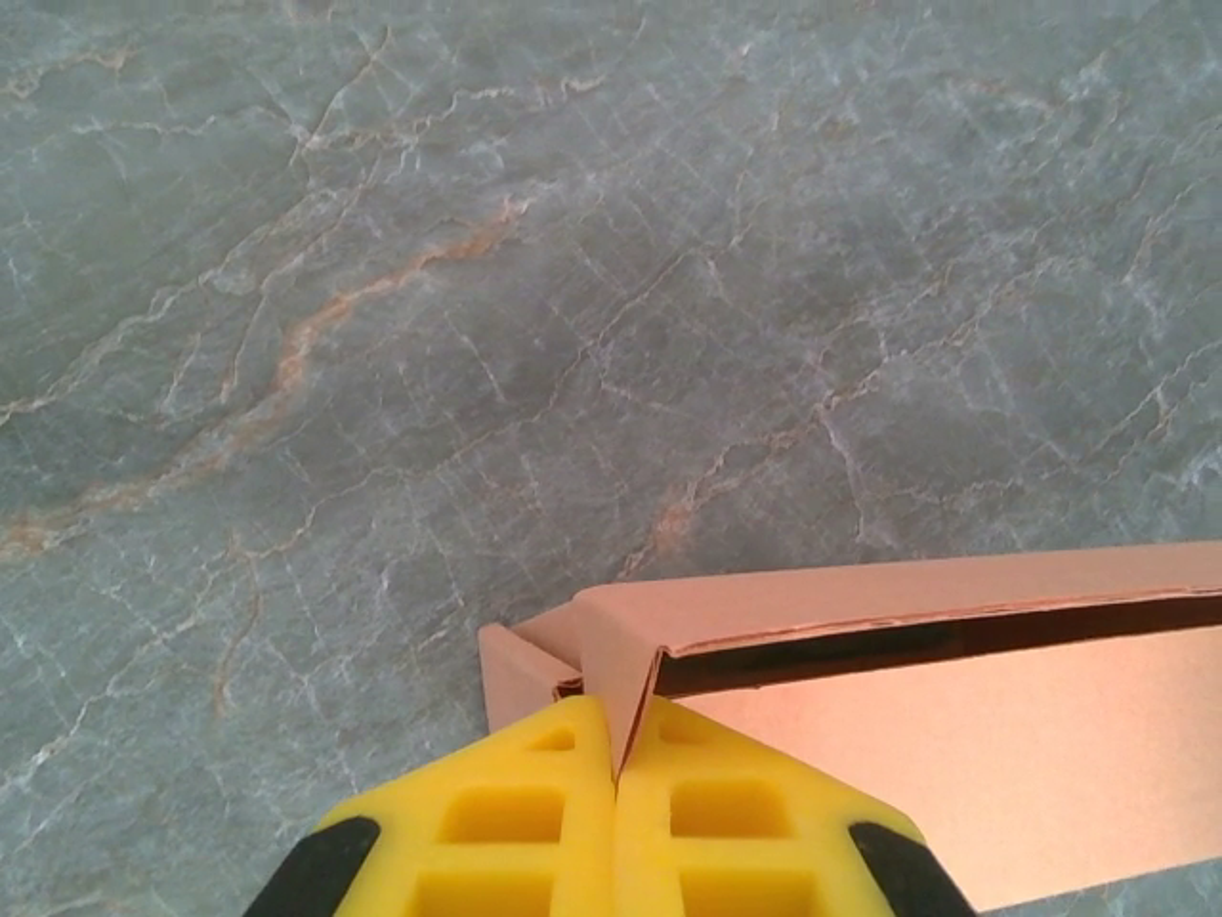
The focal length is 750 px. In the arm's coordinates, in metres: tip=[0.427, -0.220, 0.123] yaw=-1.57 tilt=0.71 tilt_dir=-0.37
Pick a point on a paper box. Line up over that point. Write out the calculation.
Paper box: pixel (1024, 698)
Going straight down, the gripper lands at: (498, 679)
Error right in the image ≈ 0.069 m
Error up in the image ≈ 0.002 m
Image right, in the arm's axes = (cos(yaw), sin(yaw)) = (cos(-1.57), sin(-1.57)) = (0.001, -1.000)
Image up, in the arm's axes = (-sin(yaw), cos(yaw)) = (1.000, 0.001)
Move = error right × image right + error up × image up = 0.069 × (0.001, -1.000) + 0.002 × (1.000, 0.001) = (0.002, -0.069) m
Target = tip + move = (0.427, -0.220) + (0.002, -0.069) = (0.429, -0.289) m
Distance to move = √(0.002² + (-0.069)²) = 0.069 m
Lined up already (within 0.02 m)? 0.069 ≥ 0.02, so no
